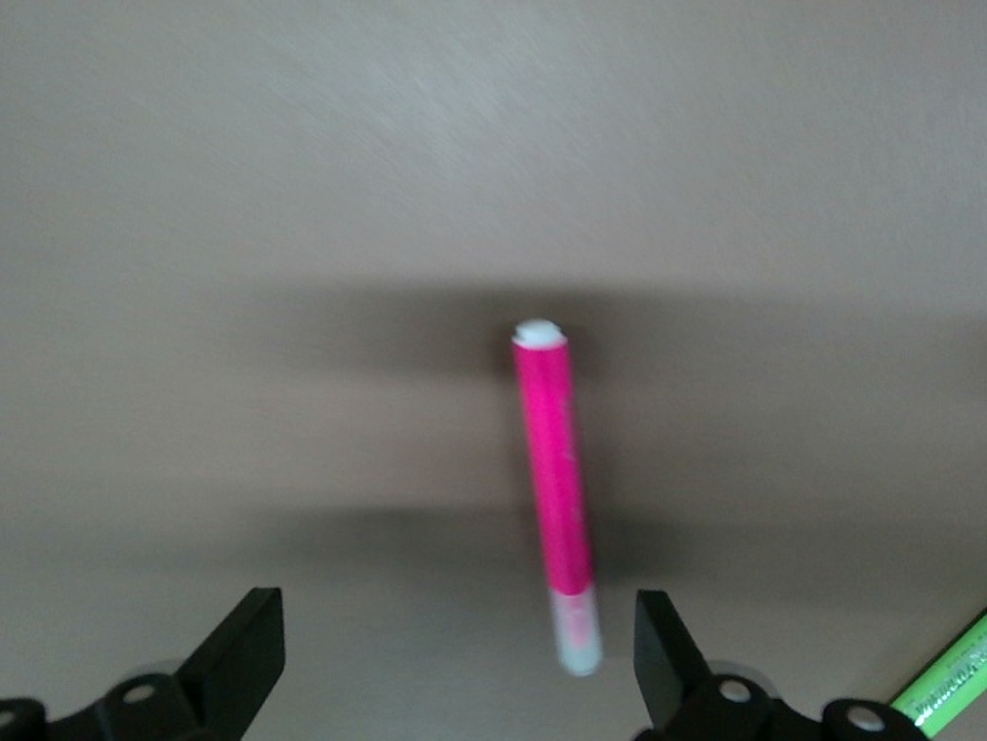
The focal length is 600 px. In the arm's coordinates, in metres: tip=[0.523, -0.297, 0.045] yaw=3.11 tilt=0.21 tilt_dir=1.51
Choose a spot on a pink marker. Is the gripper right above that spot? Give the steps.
Pink marker: at (540, 340)
Spot straight below the gripper: (469, 507)
Gap right in the image ≈ 0.025 m
Gap up in the image ≈ 0.062 m
Image right, in the arm's axes = (cos(yaw), sin(yaw)) = (cos(3.11), sin(3.11)) = (-1.000, 0.032)
Image up, in the arm's axes = (-sin(yaw), cos(yaw)) = (-0.032, -1.000)
Move = gap right × image right + gap up × image up = 0.025 × (-1.000, 0.032) + 0.062 × (-0.032, -1.000) = (-0.027, -0.061) m
Goal = tip + move = (0.523, -0.297) + (-0.027, -0.061) = (0.496, -0.358) m
Distance to move = √((-0.027)² + (-0.061)²) = 0.067 m
Lined up (within 0.02 m)? 0.067 ≥ 0.02, so no
